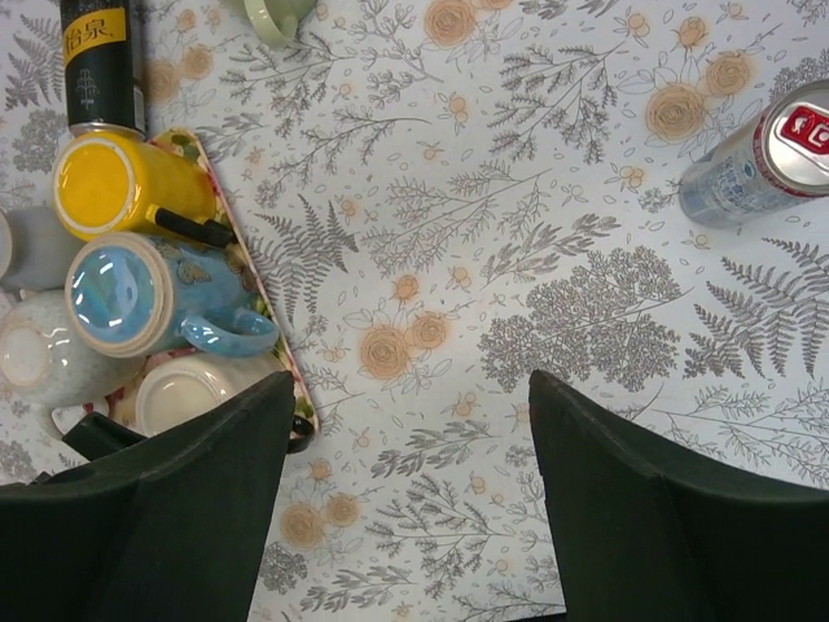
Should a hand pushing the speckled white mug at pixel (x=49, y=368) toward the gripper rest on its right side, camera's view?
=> no
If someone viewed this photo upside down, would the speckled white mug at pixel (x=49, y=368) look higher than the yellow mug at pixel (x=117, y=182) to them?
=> yes
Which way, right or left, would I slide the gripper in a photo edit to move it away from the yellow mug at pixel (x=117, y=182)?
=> right
